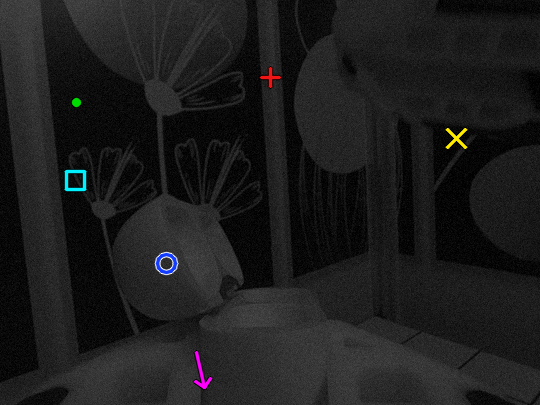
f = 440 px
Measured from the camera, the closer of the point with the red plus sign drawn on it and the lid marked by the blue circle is the lid marked by the blue circle.
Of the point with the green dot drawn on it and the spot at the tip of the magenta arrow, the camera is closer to the spot at the tip of the magenta arrow.
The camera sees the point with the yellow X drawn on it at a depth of 752 mm.
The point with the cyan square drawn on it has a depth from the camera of 494 mm.
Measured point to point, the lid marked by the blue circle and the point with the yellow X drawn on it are 773 mm apart.
